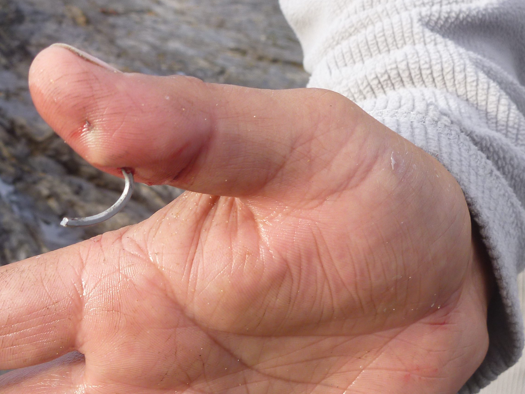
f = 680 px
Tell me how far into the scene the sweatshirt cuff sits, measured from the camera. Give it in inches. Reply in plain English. The sweatshirt cuff sits about 7.7 inches away.
